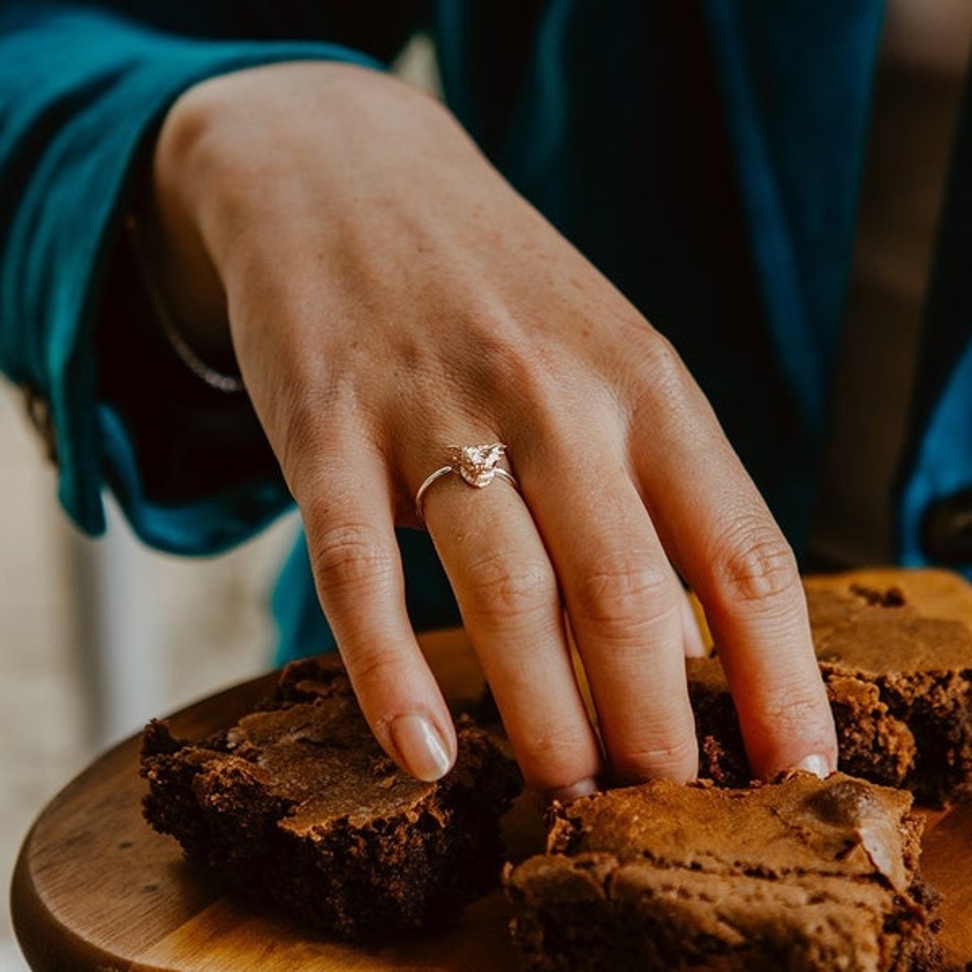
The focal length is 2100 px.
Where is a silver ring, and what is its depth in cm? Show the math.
Location: (468, 470)
Endpoints: (415, 493), (504, 454)
Span in pixels = √((504 - 415)² + (493 - 454)²) = 97 px
Physical span ≈ 1.8 cm
Distance from the camera = focal length · physical span / span in pixels = 2100 · 1.8 / 97 = 39.0 cm
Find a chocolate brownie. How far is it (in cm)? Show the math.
Location: (729, 880)
Endpoints: (506, 890), (917, 877)
Span in pixels = √((917 - 506)² + (890 - 877)²) = 411 px
Physical span ≈ 7.0 cm
Distance from the camera = focal length · physical span / span in pixels = 2100 · 7.0 / 411 = 35.8 cm
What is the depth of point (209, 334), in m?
0.513
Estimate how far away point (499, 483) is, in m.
0.386
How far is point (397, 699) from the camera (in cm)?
37.5
